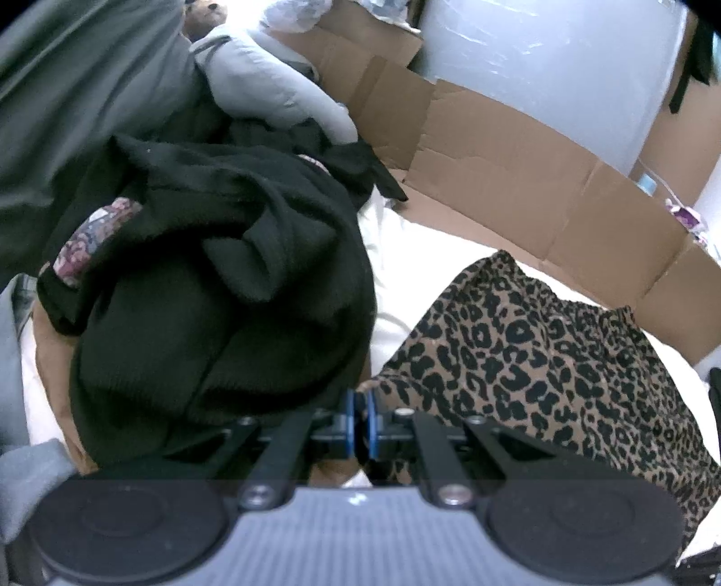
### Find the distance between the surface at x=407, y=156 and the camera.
That's 0.562 metres.

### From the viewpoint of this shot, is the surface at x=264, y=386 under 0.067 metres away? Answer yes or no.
No.

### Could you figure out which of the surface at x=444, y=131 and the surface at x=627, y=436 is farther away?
The surface at x=444, y=131 is the farther one.

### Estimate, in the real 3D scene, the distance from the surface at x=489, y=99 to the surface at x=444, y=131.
My estimate is 0.099 metres.

